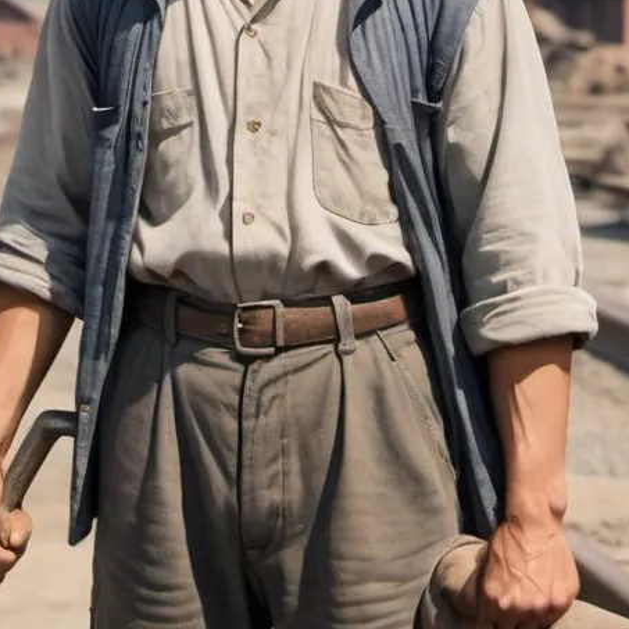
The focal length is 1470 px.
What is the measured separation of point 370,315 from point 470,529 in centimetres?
34

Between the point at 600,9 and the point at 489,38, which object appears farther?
the point at 600,9

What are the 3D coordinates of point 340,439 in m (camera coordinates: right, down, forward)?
(0.03, 0.17, 2.00)

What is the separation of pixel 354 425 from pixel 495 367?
20cm

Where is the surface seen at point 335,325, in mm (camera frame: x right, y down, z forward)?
(28, 14, 1996)

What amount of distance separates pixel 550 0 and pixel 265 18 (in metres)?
45.6

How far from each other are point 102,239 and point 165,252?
0.36 ft

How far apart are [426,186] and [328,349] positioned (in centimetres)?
26

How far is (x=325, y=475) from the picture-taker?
6.62ft

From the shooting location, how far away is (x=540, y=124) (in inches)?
77.4

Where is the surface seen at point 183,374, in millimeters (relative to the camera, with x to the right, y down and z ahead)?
(-180, 81, 2035)

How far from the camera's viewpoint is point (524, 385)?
1957 millimetres

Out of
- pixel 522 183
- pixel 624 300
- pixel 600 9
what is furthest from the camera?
pixel 600 9

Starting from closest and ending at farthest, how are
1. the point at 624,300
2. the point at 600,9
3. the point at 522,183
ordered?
1. the point at 522,183
2. the point at 624,300
3. the point at 600,9

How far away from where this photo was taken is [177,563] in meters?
2.06

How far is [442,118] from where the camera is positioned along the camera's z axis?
1.98 metres

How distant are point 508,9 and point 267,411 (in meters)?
0.63

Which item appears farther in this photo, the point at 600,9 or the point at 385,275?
the point at 600,9

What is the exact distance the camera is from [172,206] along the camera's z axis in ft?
6.65

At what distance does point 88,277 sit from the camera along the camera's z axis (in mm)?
2082

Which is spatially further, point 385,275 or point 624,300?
point 624,300

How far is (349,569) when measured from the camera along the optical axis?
79.3 inches

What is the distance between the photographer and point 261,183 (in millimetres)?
1965
